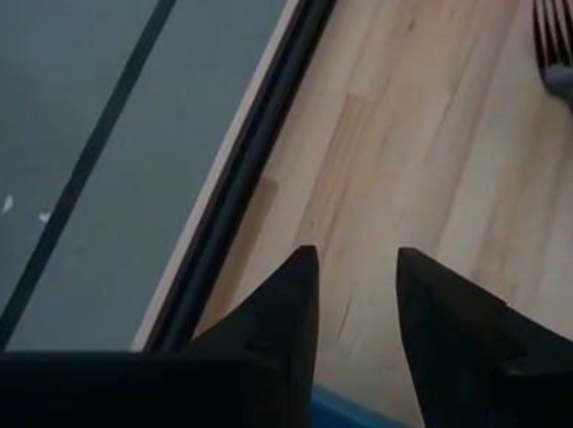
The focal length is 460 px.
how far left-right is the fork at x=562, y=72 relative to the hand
0.140 m to the right.
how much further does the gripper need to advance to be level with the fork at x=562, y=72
~0.206 m.
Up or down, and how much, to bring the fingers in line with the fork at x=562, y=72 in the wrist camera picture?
0.028 m up.
